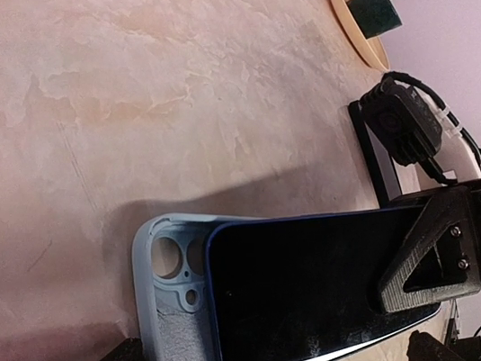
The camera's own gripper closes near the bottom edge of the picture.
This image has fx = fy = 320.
[INFO] the phone at pixel <292, 282> approach depth from the gripper tips: 4.0 cm.
[INFO] gripper lateral delta to the phone at pixel <292, 282>: Right by 0.7 cm.
